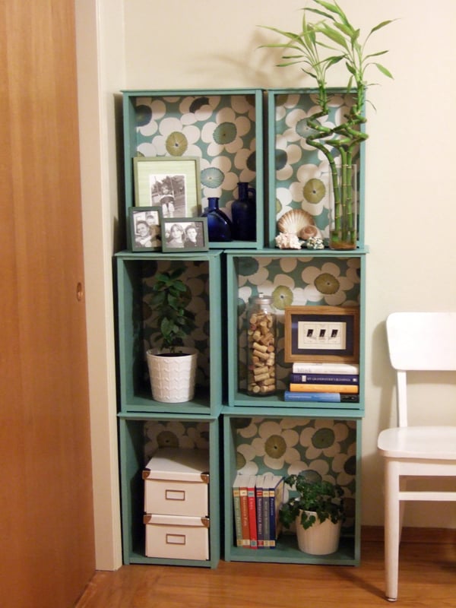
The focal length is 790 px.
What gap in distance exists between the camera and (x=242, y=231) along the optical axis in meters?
2.87

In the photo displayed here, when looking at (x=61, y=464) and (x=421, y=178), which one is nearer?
(x=61, y=464)

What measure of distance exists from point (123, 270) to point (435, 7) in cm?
144

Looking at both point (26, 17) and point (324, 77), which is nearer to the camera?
point (26, 17)

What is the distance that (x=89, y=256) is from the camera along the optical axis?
2.66 metres

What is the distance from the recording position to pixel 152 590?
2658 mm

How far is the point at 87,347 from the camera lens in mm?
2682

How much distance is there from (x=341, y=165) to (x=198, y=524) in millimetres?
1356

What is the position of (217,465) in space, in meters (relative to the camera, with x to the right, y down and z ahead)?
(-0.04, 0.58, 2.82)

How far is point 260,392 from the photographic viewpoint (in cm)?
289

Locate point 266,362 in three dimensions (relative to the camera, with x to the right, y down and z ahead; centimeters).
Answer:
(14, 21, 287)

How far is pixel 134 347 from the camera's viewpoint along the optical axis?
293cm

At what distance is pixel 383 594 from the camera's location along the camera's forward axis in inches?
103

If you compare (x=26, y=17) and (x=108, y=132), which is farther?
(x=108, y=132)

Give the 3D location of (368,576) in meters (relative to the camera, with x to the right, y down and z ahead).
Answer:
(0.49, 0.94, 2.74)

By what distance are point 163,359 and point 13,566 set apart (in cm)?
95

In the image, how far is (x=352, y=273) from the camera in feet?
9.71

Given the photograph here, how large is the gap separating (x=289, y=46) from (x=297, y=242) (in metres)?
0.67

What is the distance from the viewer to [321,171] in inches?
114

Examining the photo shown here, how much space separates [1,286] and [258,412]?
1142 mm

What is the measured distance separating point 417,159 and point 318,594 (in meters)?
1.56
